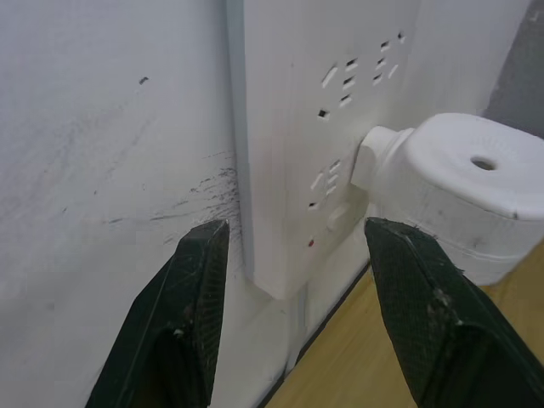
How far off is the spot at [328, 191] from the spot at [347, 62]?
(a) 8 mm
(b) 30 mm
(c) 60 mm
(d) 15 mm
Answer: c
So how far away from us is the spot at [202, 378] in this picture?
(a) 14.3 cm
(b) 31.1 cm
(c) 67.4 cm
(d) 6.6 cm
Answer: d
